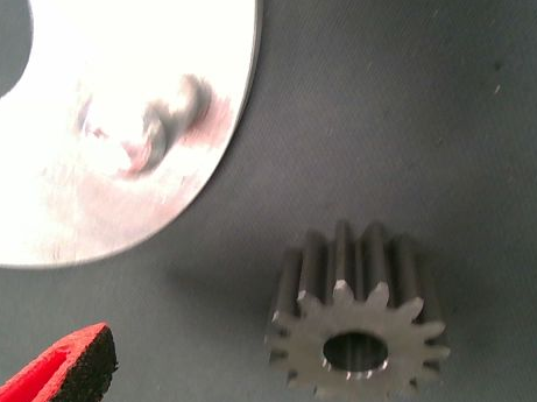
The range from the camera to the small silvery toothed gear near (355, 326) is 3.9 in.
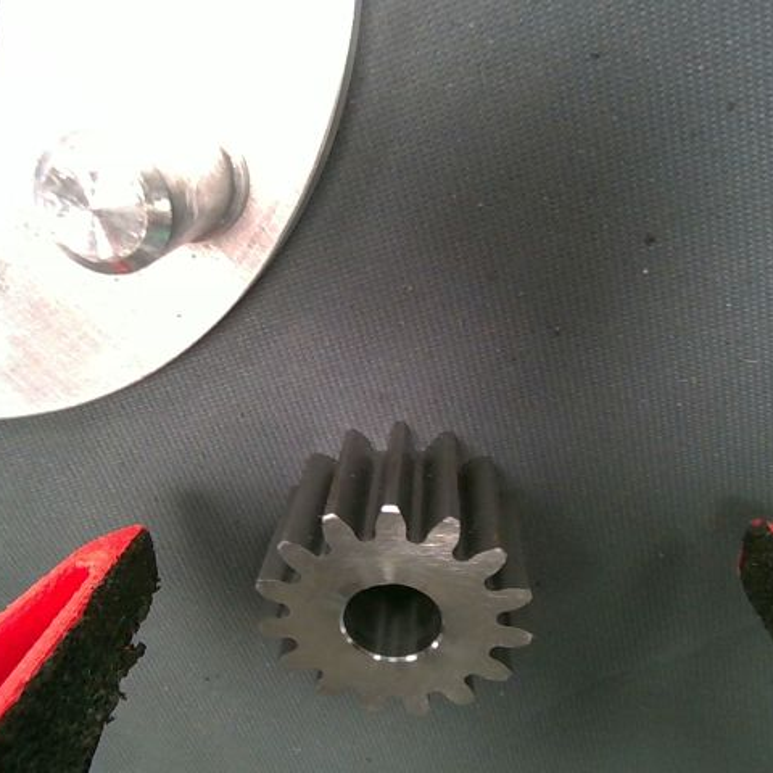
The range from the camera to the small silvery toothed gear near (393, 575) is 3.5 in.
